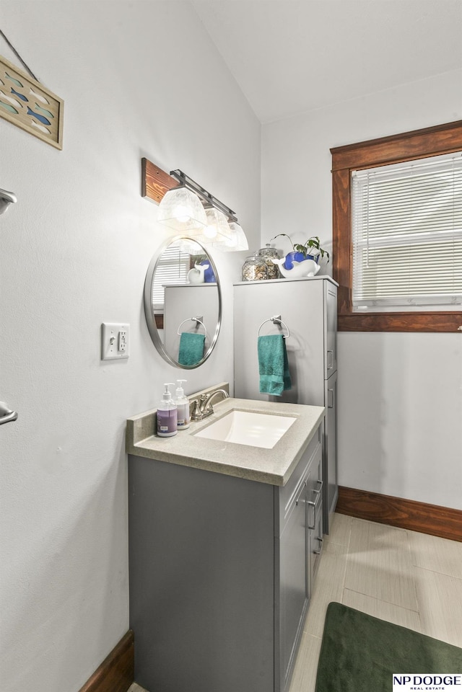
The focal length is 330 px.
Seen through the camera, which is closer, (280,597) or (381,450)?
(280,597)

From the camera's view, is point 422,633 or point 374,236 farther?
point 374,236

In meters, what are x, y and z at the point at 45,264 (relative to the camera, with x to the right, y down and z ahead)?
(-0.51, -0.23, 0.92)

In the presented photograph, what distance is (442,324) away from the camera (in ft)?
6.84

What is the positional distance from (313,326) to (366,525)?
140cm

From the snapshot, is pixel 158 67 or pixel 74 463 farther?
pixel 158 67

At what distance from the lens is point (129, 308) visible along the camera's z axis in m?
1.22

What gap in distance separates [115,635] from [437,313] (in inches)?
90.3

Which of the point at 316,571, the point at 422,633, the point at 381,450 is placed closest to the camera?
the point at 422,633

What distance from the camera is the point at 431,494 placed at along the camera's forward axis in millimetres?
2125

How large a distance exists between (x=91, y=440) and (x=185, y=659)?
808mm

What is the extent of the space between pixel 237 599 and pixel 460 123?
9.02 ft

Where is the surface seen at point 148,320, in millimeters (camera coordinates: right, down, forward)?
(-324, -100, 1307)

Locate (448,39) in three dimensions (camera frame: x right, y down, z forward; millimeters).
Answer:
(1207, -1703, 1850)

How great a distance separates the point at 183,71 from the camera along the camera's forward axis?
5.13ft

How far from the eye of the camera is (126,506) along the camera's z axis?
1.23 meters

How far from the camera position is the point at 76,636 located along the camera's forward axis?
3.34 feet

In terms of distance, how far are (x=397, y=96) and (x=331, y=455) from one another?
238 centimetres

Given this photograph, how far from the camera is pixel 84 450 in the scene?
1047 mm

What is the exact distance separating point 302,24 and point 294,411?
80.3 inches

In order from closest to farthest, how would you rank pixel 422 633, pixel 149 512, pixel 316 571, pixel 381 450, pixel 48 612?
pixel 48 612 → pixel 149 512 → pixel 422 633 → pixel 316 571 → pixel 381 450

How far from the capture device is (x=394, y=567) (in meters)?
1.82

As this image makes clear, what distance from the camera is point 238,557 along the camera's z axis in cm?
103
